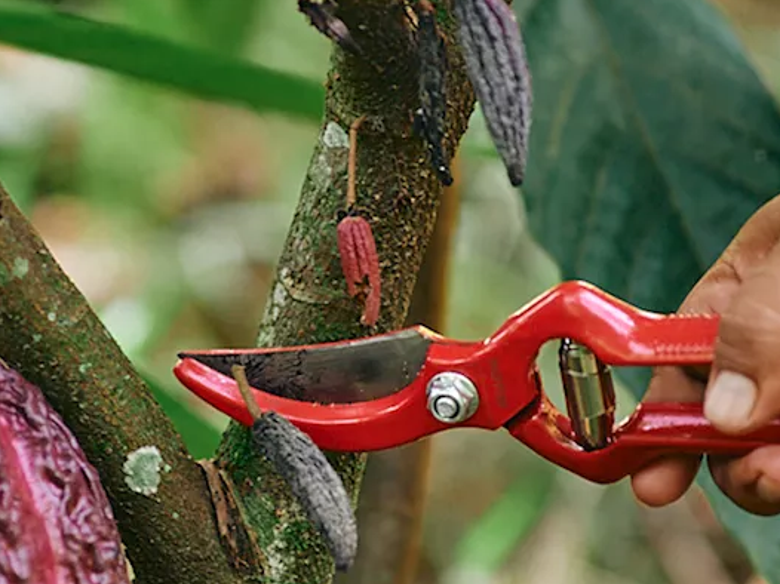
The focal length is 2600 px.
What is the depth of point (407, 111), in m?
0.592
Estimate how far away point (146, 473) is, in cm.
57.6
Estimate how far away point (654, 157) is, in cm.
77.3
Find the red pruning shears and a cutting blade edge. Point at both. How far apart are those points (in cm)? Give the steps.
Red pruning shears: pixel (630, 335), depth ≈ 59.1 cm
Cutting blade edge: pixel (328, 368), depth ≈ 60.4 cm
Difference across the image ≈ 6.9 cm
Depth difference = 60.4 − 59.1 = 1.3 cm
Straight-line distance = √(difference across the image² + depth difference²) = √(6.9² + 1.3²) = 7.0 cm
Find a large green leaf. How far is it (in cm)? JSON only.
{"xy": [671, 188], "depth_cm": 76.9}
